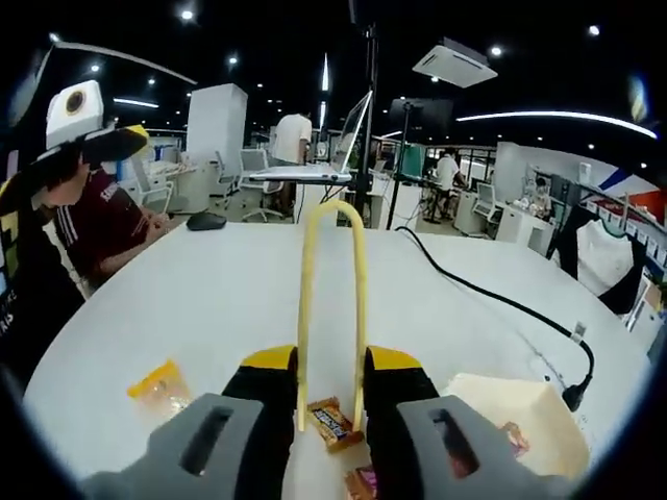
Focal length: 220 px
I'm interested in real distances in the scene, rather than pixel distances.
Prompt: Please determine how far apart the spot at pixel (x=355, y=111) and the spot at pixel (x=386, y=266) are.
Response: Roughly 51.4 centimetres

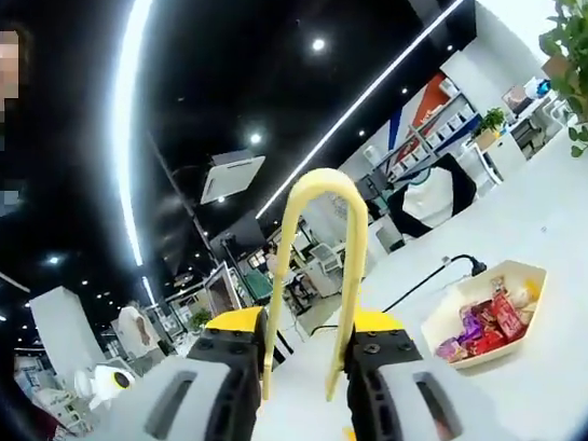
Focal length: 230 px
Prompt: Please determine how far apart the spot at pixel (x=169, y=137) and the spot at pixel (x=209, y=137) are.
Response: Roughly 57.0 centimetres

